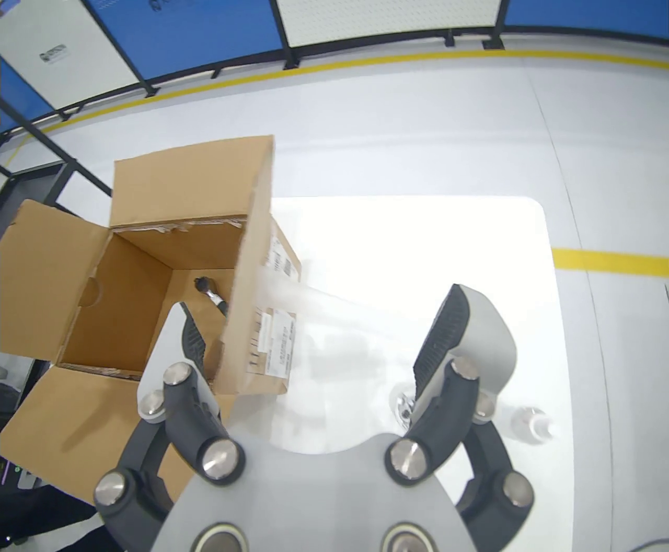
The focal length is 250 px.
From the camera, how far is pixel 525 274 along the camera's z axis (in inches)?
15.67

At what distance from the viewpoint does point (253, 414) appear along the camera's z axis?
412 millimetres

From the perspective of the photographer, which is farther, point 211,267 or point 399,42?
point 399,42

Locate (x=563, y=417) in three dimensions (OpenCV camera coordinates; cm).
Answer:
(32.3, 18.5, 32.3)

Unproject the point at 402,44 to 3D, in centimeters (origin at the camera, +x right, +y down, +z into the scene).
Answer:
(57.8, -179.8, 176.0)

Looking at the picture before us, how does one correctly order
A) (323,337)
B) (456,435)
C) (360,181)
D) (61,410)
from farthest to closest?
(360,181) → (323,337) → (61,410) → (456,435)

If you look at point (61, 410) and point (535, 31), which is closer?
point (61, 410)

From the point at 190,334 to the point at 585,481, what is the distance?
1.219m

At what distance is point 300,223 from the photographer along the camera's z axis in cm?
52.6

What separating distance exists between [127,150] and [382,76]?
197.8cm

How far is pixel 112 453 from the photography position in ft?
0.774

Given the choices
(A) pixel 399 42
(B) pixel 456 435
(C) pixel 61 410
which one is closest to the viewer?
(B) pixel 456 435

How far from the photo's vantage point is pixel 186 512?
5.2 cm

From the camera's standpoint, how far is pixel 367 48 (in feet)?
5.944

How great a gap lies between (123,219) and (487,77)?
2128mm

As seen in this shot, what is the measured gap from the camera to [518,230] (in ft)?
1.393

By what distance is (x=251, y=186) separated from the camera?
1.176 ft

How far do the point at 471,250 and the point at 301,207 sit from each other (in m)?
0.340

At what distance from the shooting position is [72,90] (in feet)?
6.814

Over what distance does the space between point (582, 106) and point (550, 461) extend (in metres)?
1.981

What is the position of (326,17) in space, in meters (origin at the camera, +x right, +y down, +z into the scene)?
(0.001, -1.826, 1.589)

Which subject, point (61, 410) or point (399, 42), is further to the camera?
point (399, 42)

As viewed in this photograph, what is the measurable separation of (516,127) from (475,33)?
3.169 ft
